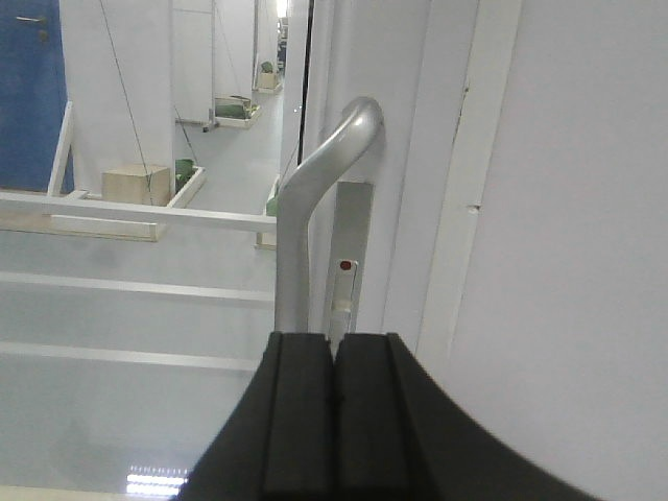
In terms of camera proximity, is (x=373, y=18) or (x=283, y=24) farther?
(x=283, y=24)

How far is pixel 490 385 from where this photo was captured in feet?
1.49

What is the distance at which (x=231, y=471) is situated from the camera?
2.86 inches

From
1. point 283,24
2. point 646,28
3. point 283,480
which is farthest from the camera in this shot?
point 283,24

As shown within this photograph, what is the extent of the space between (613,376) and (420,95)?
296 mm

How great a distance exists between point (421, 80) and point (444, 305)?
0.18 m

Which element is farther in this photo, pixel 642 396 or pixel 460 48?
pixel 642 396

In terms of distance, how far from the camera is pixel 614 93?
13.84 inches

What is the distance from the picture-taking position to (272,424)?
0.08 meters

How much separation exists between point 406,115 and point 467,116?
0.139 ft

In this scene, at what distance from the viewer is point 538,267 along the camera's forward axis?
1.340ft

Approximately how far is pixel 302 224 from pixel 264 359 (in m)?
0.23

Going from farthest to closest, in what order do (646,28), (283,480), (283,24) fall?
1. (283,24)
2. (646,28)
3. (283,480)

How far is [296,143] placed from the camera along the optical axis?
17.23 inches

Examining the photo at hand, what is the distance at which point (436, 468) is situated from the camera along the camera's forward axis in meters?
0.07

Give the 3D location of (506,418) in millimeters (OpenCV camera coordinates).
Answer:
(158, 168, 470)

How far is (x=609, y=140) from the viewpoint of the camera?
0.36 meters

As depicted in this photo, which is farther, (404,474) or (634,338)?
(634,338)

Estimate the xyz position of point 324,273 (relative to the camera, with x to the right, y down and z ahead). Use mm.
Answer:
(-7, 31, 402)

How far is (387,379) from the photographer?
0.10 meters

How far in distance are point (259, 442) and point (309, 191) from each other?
24.7cm

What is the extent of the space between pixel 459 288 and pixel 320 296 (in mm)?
111

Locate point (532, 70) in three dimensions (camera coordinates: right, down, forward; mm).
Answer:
(136, -111, 351)
